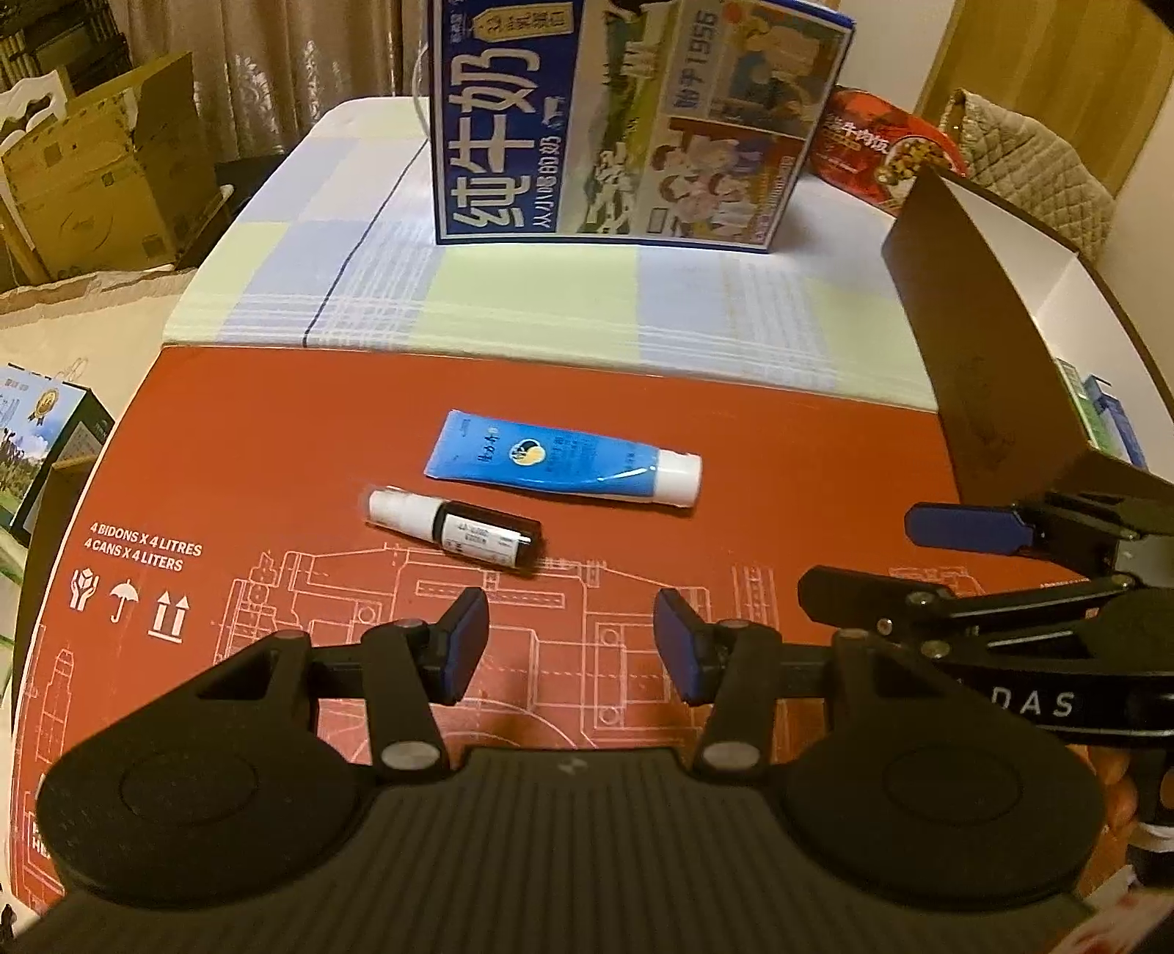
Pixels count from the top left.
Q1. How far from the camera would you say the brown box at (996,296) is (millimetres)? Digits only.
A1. 280

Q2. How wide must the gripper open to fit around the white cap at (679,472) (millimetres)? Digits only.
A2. 23

